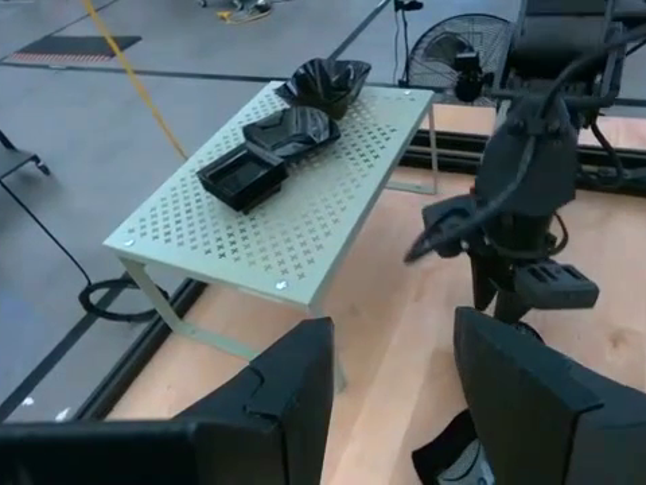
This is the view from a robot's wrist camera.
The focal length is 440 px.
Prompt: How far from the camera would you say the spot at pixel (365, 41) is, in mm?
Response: 3040

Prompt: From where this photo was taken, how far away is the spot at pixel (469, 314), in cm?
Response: 10

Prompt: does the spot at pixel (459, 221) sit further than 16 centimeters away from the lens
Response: yes

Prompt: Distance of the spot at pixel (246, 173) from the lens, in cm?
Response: 42

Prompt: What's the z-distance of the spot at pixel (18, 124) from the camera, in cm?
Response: 321

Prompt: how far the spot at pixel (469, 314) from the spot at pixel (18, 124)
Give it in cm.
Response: 390

